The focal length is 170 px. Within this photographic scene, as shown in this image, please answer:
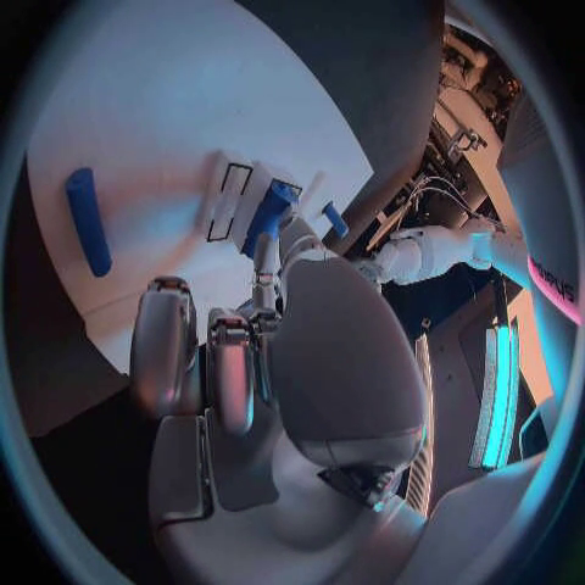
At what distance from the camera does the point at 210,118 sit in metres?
0.064

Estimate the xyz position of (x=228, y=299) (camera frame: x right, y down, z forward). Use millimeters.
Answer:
(-97, 9, 255)

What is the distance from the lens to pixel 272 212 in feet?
0.395

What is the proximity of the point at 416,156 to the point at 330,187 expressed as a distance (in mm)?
425

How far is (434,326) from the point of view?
6.939ft

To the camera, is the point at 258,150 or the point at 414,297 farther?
the point at 414,297

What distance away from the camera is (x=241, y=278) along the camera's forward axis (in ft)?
0.767

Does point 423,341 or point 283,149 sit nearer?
point 283,149

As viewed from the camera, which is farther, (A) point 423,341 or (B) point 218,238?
(A) point 423,341

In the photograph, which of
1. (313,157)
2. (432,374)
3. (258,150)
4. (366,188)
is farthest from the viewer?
(432,374)

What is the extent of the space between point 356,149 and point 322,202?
7.6cm

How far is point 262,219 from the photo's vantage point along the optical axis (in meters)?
0.126

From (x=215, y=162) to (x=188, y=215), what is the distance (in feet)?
0.118

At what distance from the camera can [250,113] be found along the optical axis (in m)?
0.076

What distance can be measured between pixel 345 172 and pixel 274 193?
144 millimetres

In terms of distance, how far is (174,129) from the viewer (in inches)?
2.19

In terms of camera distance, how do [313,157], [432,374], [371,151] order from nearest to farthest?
[313,157], [371,151], [432,374]

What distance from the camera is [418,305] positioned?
225.8 centimetres

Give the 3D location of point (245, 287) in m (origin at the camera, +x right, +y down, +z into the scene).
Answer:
(-0.071, -0.007, 0.266)

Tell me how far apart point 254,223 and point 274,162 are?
0.044 metres

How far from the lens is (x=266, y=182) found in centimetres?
10.8

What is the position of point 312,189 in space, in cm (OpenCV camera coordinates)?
(2.8, -9.7, 17.9)

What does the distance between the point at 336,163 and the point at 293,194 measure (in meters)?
0.092
